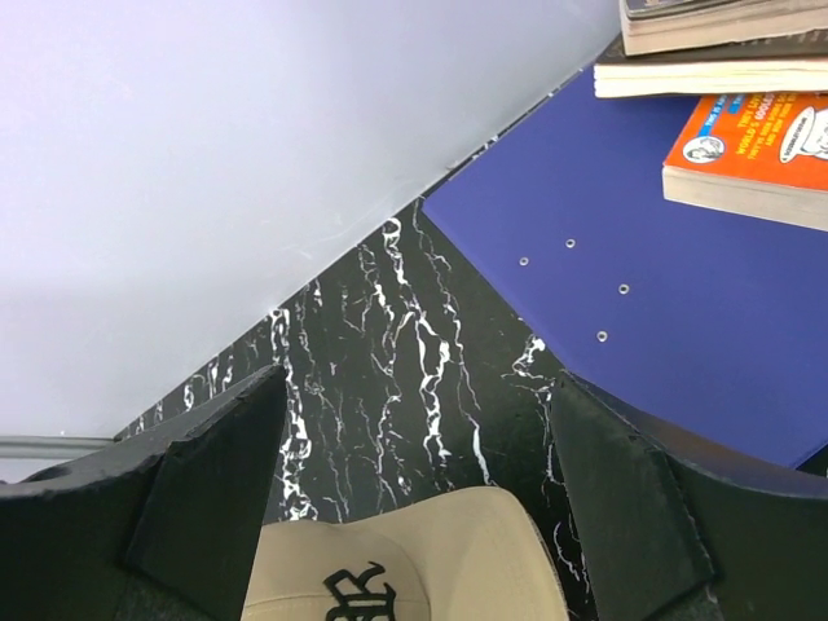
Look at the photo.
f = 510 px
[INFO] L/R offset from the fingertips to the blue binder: 6.5 in to the right
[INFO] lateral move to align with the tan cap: 1.0 in to the right
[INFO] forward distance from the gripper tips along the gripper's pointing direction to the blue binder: 4.6 in
